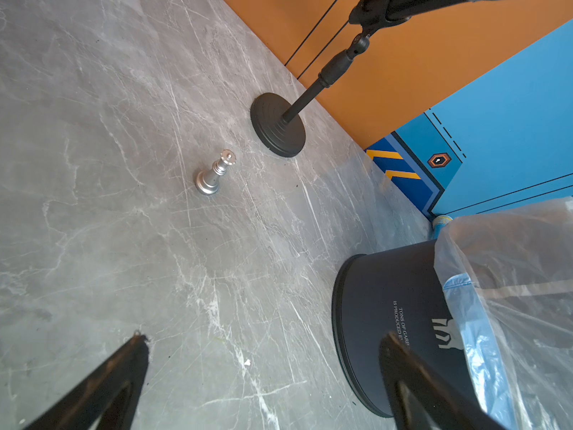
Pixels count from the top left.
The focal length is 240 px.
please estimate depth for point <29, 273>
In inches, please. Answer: 7
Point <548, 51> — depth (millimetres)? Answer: 430
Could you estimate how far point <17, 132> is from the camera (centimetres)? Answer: 19
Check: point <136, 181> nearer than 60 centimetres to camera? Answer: yes
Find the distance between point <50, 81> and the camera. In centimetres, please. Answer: 22
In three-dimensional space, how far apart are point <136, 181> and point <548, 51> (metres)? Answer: 0.65
